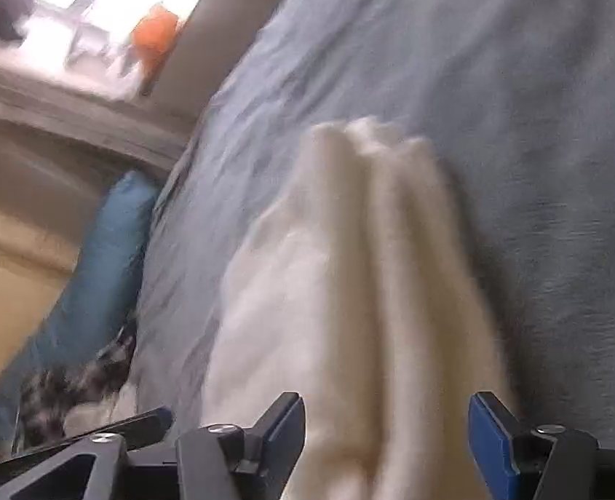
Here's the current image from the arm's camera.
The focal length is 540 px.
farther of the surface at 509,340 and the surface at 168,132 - The surface at 168,132.
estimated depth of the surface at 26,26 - 209.4 cm.
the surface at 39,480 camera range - 7.7 cm.
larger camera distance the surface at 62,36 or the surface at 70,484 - The surface at 62,36.
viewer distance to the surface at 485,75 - 30.8 cm.
